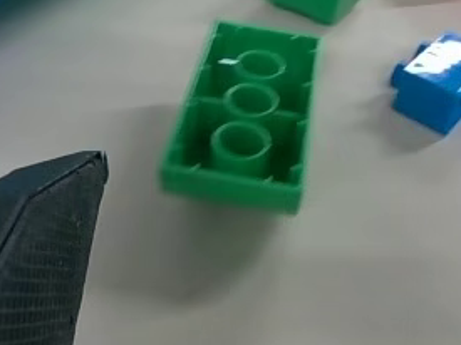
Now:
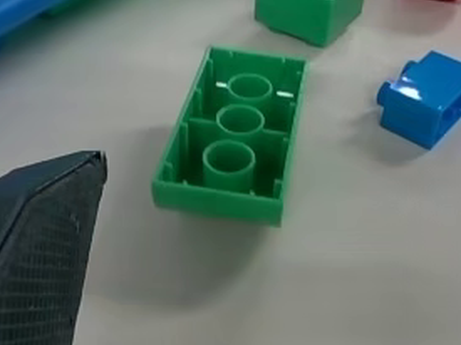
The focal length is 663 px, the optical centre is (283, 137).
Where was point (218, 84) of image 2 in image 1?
[226, 61]
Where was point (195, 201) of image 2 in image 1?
[204, 187]
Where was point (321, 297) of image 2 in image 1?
[338, 292]
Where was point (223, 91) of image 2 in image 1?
[232, 68]
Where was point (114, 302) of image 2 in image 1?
[117, 294]
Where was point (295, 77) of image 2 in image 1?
[308, 56]
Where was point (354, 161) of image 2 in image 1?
[367, 146]
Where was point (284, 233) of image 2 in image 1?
[297, 222]
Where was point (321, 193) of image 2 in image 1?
[333, 180]
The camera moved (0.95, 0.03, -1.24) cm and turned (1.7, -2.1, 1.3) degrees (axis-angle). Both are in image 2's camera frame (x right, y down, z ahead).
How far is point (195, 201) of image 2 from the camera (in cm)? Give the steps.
Match in image 1: (204, 187)
Lens distortion: small
Corrected for the turn = (204, 187) rotated by (-1.7, 2.1, -1.3) degrees = (230, 208)
Shift in x = 230 - 195 = 35 px
Pixels from centre = 230 - 283 = -53 px
Depth = (focal length * move right - pixels from centre * move ahead) / shift = (663 * 0.95 - (-53) * (-1.24)) / 35 = (629.85 - 65.72) / 35 = 564.13 / 35 = 16.1 cm
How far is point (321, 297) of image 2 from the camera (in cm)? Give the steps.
Match in image 1: (338, 292)
Lens distortion: small
Corrected for the turn = (338, 292) rotated by (-1.7, 2.1, -1.3) degrees = (367, 312)
Shift in x = 367 - 321 = 46 px
Pixels from centre = 367 - 283 = 84 px
Depth = (focal length * move right - pixels from centre * move ahead) / shift = (663 * 0.95 - 84 * (-1.24)) / 46 = (629.85 - (-104.16)) / 46 = 734.01 / 46 = 16.0 cm
